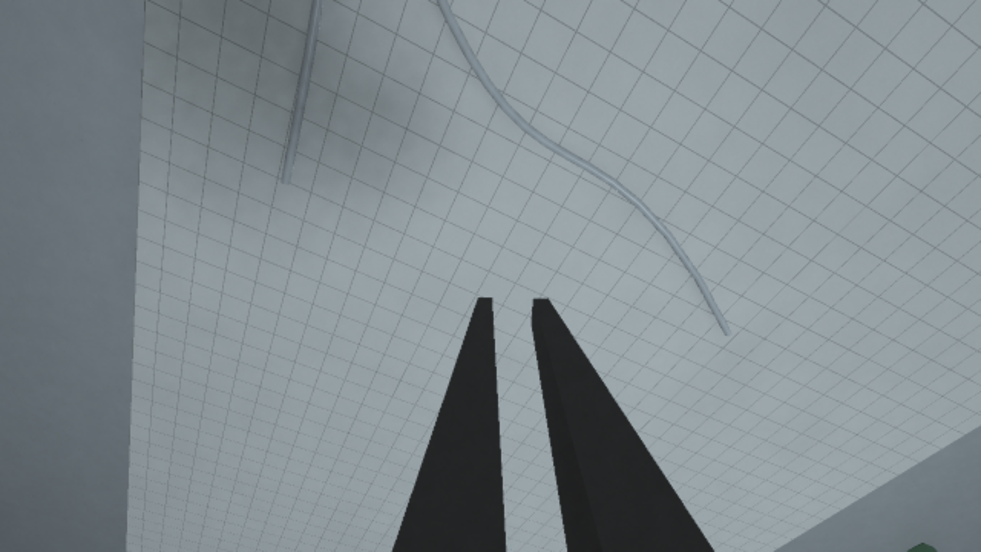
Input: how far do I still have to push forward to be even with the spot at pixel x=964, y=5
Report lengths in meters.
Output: Approx. 0.101 m.
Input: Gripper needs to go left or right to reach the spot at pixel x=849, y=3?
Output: The spot at pixel x=849, y=3? right.
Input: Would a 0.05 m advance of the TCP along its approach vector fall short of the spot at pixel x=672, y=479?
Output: Yes.
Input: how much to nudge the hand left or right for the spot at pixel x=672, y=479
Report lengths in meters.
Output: From here, 0.150 m right.
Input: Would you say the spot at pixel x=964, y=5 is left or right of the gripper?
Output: For the spot at pixel x=964, y=5, it's right.
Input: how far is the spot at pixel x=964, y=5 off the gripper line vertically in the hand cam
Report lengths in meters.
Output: You need 0.088 m up.
